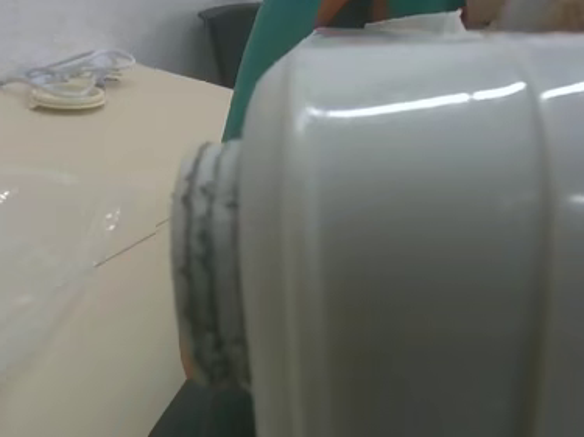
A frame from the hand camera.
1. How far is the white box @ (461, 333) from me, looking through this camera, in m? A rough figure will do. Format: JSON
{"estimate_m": 0.05}
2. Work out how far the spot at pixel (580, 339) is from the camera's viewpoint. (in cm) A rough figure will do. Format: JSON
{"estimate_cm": 5}
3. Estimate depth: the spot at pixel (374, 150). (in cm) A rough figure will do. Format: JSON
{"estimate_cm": 5}
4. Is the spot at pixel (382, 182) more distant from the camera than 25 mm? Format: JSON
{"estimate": true}
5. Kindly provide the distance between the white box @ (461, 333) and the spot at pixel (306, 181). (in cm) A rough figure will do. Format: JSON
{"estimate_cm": 2}
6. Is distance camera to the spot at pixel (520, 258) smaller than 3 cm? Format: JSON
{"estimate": false}
